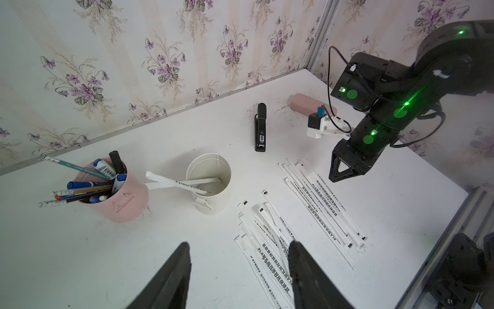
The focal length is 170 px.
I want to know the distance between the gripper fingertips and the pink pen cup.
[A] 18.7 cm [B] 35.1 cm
[B] 35.1 cm
